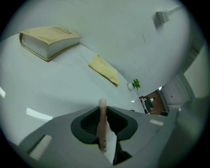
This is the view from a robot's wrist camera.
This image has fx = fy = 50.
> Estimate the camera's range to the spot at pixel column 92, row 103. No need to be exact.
approximately 115 millimeters
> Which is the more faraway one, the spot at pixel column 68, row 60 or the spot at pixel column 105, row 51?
the spot at pixel column 105, row 51
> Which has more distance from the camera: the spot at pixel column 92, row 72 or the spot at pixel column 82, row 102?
the spot at pixel column 92, row 72
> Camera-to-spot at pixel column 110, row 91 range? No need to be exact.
approximately 196 millimeters
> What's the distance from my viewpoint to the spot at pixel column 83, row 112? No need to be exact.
approximately 78 millimeters
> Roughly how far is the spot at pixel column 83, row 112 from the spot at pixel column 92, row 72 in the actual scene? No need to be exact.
approximately 136 millimeters
